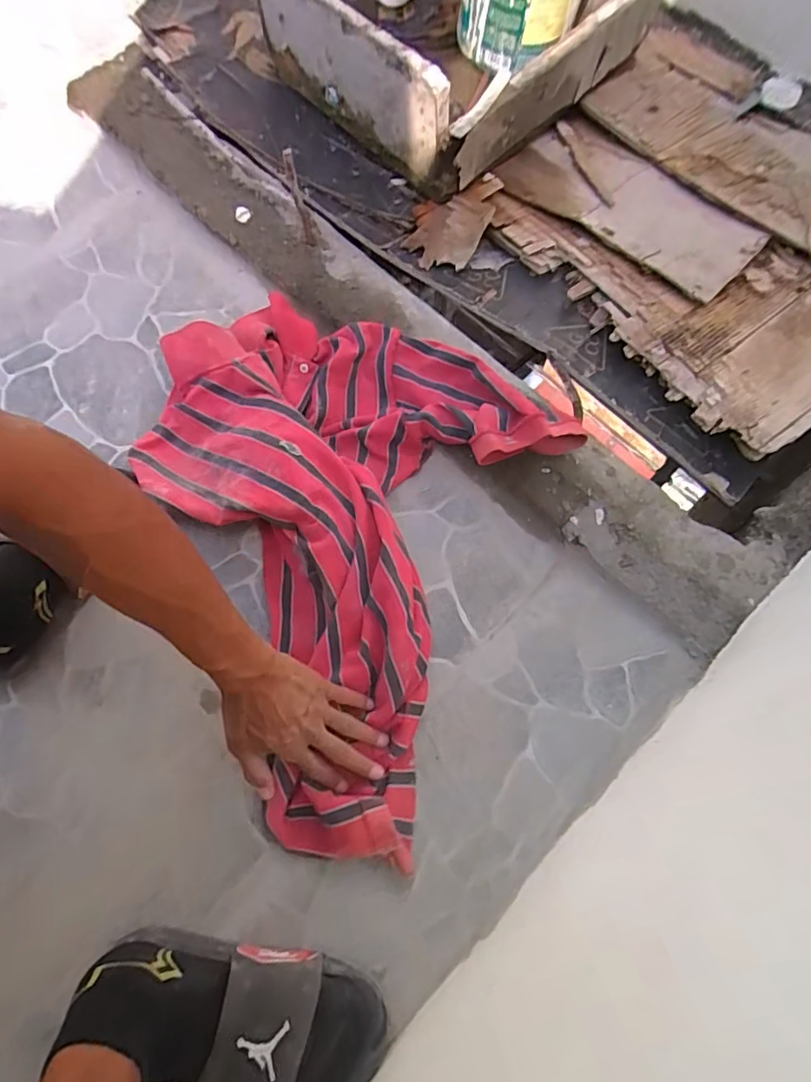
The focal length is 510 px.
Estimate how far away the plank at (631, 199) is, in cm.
73.6
